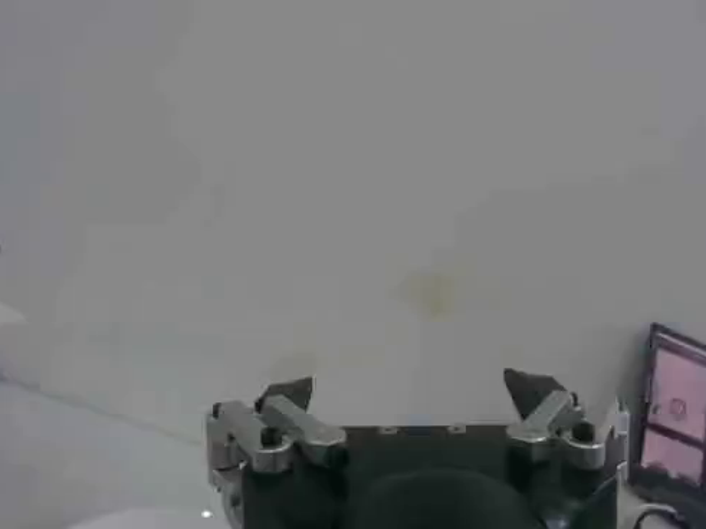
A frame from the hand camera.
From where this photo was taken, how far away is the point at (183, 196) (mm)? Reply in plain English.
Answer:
Measured from the camera, the point at (183, 196) is 677 millimeters away.
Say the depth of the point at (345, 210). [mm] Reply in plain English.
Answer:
Measured from the camera, the point at (345, 210) is 684 millimeters away.
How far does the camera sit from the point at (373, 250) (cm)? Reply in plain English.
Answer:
Looking through the camera, the point at (373, 250) is about 68.9 centimeters away.
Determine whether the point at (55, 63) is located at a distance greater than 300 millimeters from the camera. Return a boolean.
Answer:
True
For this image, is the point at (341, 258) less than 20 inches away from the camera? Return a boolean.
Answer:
False
